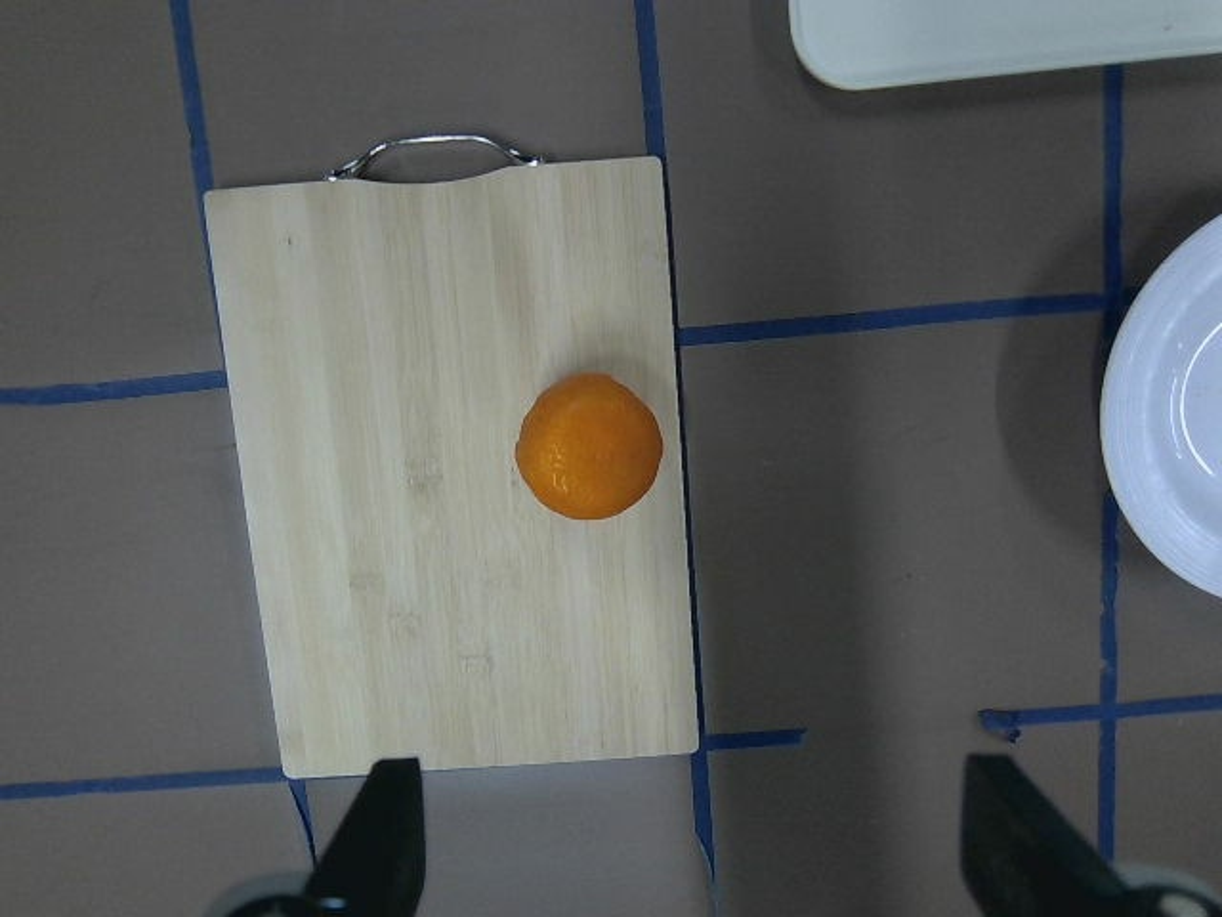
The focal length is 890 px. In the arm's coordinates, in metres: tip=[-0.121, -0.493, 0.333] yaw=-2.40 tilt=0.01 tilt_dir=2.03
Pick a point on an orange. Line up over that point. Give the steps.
Orange: at (587, 453)
Going straight down, the gripper lands at: (644, 491)
Gap right in the picture ≈ -0.028 m
Gap up in the picture ≈ 0.031 m
Picture right, in the arm's axes = (cos(yaw), sin(yaw)) = (cos(-2.40), sin(-2.40)) = (-0.737, -0.675)
Picture up, in the arm's axes = (-sin(yaw), cos(yaw)) = (0.675, -0.737)
Move = gap right · picture right + gap up · picture up = -0.028 · (-0.737, -0.675) + 0.031 · (0.675, -0.737) = (0.042, -0.004) m
Target = tip + move = (-0.121, -0.493) + (0.042, -0.004) = (-0.079, -0.497) m
Length of the move = √(0.042² + (-0.004)²) = 0.042 m
Lined up already (within 0.02 m)? 0.042 ≥ 0.02, so no
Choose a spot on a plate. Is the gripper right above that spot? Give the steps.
Plate: at (1159, 419)
Going straight down, the gripper lands at: (644, 491)
Gap right in the picture ≈ 0.275 m
Gap up in the picture ≈ 0.035 m
Picture right, in the arm's axes = (cos(yaw), sin(yaw)) = (cos(-2.40), sin(-2.40)) = (-0.737, -0.675)
Picture up, in the arm's axes = (-sin(yaw), cos(yaw)) = (0.675, -0.737)
Move = gap right · picture right + gap up · picture up = 0.275 · (-0.737, -0.675) + 0.035 · (0.675, -0.737) = (-0.179, -0.211) m
Target = tip + move = (-0.121, -0.493) + (-0.179, -0.211) = (-0.300, -0.704) m
Length of the move = √((-0.179)² + (-0.211)²) = 0.277 m
Lined up (within 0.02 m)? 0.277 ≥ 0.02, so no
